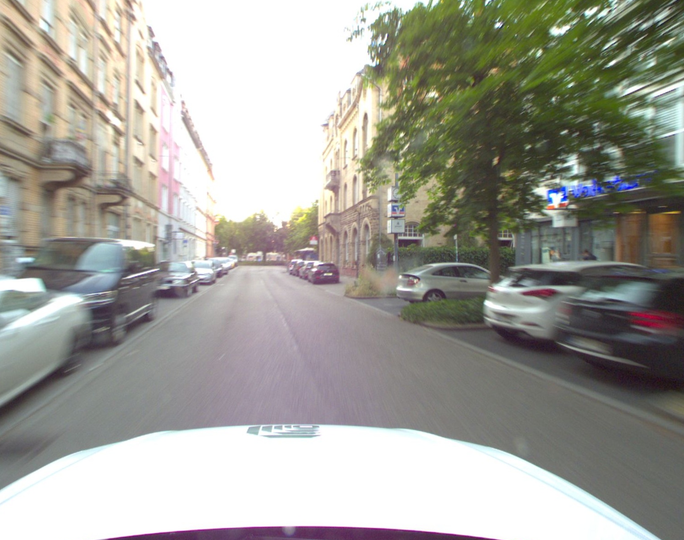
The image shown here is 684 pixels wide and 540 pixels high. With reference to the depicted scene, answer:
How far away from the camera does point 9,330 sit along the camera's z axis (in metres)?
3.75

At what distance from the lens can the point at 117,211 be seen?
22081 millimetres

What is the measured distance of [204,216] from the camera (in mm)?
64391

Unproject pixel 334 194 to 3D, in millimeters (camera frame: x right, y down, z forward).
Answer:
(-981, -6960, 41512)

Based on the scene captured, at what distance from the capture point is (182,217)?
43.2 m

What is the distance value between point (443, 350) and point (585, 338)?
2.26 meters

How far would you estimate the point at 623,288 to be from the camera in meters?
6.53

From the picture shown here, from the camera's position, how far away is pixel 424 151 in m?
11.5

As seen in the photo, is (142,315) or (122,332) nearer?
(122,332)

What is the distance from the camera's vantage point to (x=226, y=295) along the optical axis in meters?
17.6

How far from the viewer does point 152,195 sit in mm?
30099

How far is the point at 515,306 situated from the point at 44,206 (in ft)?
49.4

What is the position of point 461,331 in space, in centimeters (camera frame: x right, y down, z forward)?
(244, 128, 1003)

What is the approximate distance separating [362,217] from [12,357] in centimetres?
2866

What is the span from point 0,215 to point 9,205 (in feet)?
6.95

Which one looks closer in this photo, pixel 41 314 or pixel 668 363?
pixel 41 314

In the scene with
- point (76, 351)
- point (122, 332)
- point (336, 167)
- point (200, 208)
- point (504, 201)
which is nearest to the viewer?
point (76, 351)

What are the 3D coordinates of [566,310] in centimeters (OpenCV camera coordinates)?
(315, 56, 699)

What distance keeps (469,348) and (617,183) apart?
5.38 meters

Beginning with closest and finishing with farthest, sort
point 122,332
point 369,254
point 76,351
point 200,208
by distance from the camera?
point 76,351, point 122,332, point 369,254, point 200,208

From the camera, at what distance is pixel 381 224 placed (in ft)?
95.8

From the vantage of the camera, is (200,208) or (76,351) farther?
(200,208)

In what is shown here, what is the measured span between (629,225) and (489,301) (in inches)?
373
